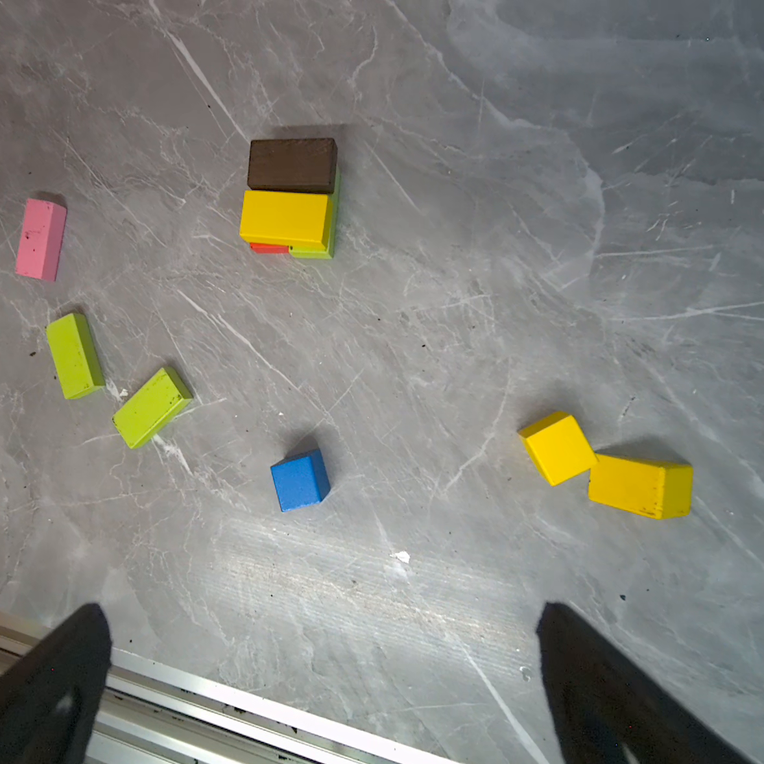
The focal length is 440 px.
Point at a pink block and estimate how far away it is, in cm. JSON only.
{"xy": [44, 214], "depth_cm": 36.2}
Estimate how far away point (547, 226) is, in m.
0.285
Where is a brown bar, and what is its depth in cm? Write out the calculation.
Location: (290, 166)
Edges: (248, 166), (336, 166)
Apparent span = 336 - 248 = 88 px
Real span ≈ 6.1 cm
Depth = focal length × real span / apparent span = 440 × 6.1 / 88 = 30.5 cm
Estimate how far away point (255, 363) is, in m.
0.332
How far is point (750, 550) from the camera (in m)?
0.257
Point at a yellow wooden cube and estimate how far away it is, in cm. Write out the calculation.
Location: (554, 439)
Edges: (533, 461), (583, 434)
Apparent span = √((583 - 533)² + (461 - 434)²) = 57 px
Real span ≈ 3.1 cm
Depth = focal length × real span / apparent span = 440 × 3.1 / 57 = 23.9 cm
